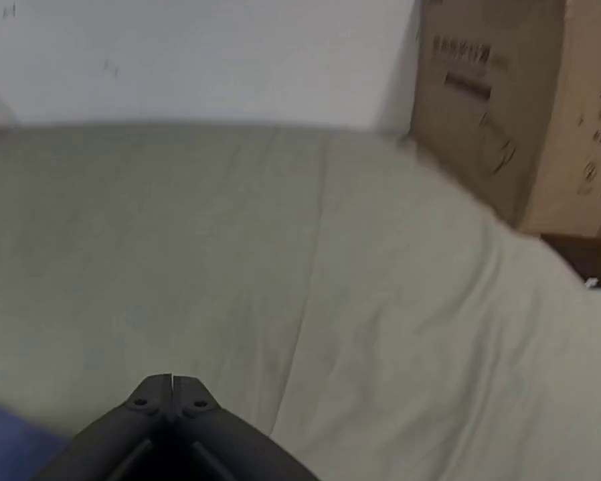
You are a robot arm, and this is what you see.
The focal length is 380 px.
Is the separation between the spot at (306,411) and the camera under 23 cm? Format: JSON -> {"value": false}
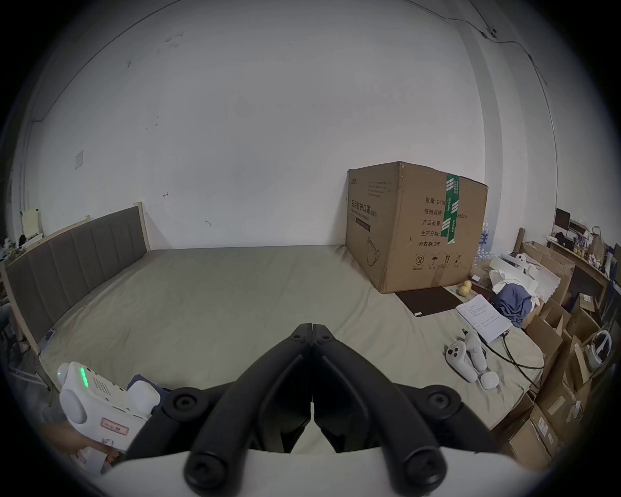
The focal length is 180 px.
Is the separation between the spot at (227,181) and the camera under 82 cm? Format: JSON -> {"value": false}
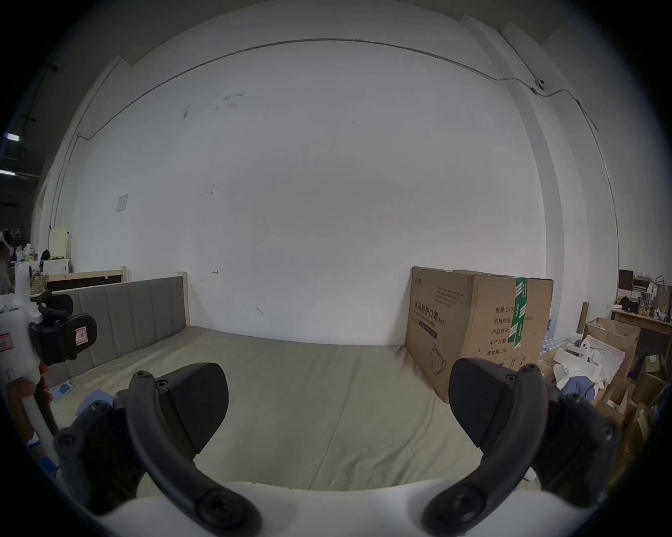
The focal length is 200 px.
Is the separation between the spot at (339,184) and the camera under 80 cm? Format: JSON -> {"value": false}
